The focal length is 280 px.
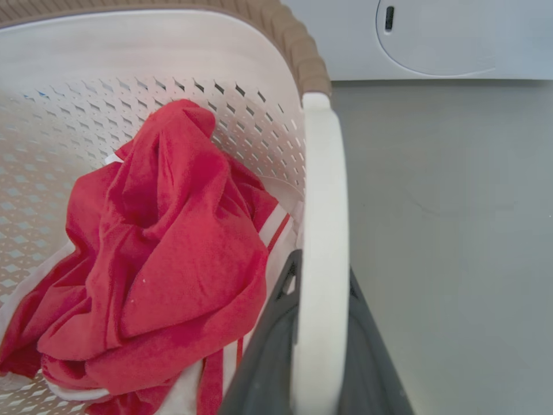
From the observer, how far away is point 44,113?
0.706ft

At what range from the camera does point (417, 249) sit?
195mm

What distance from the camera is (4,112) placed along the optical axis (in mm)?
210

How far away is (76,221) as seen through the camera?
0.745 ft

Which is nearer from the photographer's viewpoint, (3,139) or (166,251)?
(166,251)

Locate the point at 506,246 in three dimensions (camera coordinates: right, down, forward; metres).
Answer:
(0.158, 0.026, 0.174)

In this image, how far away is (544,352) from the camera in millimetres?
150

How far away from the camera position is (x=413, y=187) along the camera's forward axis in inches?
8.16

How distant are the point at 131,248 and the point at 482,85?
275 millimetres

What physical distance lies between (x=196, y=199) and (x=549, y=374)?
0.800 feet

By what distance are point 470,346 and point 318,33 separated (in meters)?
0.248

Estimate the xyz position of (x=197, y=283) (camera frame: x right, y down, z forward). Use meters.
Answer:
(-0.040, 0.039, 0.147)

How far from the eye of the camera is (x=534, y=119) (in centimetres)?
18.9

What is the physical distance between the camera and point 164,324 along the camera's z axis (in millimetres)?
148

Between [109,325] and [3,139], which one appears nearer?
[109,325]

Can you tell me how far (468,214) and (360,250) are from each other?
8.2 centimetres

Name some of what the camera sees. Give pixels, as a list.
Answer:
- white washing machine [461, 35]

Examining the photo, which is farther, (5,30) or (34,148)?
(34,148)
